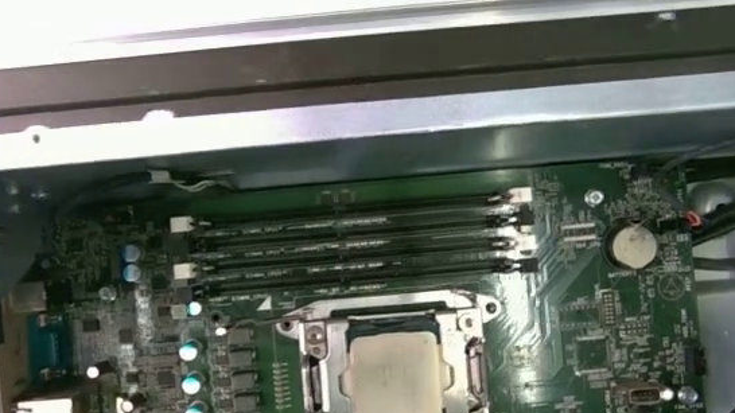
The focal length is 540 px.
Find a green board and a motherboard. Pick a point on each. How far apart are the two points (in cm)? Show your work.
Green board: pixel (586, 327), depth ≈ 24.5 cm
Motherboard: pixel (490, 320), depth ≈ 24.5 cm
Offset in the image plane ≈ 4.5 cm
Depth offset = 24.5 - 24.5 = 0.0 cm
Distance = √(offset in the image plane² + depth offset²) = √(4.5² + 0.0²) = 4.5 cm
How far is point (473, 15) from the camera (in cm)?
27.0
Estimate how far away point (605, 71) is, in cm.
9.6
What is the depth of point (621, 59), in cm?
9.6
